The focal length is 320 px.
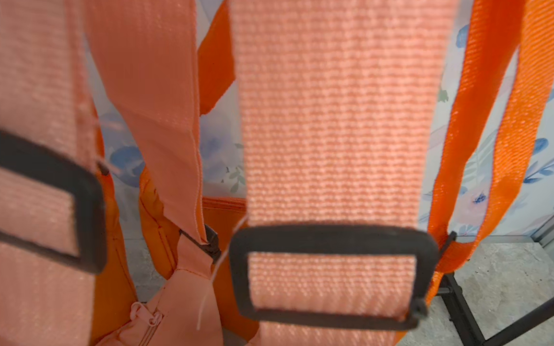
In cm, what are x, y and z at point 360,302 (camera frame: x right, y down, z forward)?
(1.9, 2.7, 6.8)

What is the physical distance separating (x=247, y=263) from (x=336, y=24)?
1.83 inches

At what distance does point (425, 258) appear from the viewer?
0.062 m

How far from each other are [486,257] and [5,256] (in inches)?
28.43

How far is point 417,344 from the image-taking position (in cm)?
43.9

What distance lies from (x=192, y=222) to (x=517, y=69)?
7.11 inches

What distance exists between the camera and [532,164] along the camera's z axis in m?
0.539

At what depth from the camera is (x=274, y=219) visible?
0.213 ft

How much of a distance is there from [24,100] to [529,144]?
0.144 m

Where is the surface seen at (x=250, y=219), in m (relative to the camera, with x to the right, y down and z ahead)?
(-0.005, 0.009, 0.066)

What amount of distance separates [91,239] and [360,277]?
5.5cm

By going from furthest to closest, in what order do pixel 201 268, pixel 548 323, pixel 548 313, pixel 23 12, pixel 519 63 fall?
pixel 548 323, pixel 548 313, pixel 201 268, pixel 519 63, pixel 23 12

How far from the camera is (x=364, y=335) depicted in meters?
0.074

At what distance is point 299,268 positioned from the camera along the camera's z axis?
2.65 inches

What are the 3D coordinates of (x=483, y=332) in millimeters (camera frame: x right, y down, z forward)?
(335, 242, 476)

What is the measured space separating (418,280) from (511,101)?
72 millimetres

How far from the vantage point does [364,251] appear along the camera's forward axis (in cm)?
6.3

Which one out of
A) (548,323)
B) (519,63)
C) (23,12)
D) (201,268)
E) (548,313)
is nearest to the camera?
(23,12)

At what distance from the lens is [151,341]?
12.52 inches

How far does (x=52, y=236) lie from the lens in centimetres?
6.7

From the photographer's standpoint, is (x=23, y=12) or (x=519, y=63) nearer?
(x=23, y=12)

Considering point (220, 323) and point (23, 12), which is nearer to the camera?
point (23, 12)

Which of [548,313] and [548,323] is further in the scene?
[548,323]
